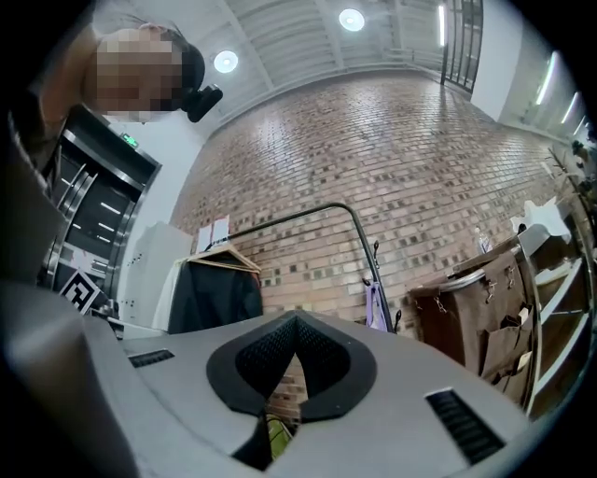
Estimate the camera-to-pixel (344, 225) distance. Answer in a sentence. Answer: That's 0.88 metres.
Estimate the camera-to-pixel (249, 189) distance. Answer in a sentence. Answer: That's 1.35 metres.
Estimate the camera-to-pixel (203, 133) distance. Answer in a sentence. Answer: That's 2.95 metres.
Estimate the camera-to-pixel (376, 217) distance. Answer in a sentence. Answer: That's 0.83 metres.
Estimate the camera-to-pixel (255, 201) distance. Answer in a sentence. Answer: That's 1.26 metres.
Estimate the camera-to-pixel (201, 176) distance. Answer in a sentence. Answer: That's 2.02 metres.
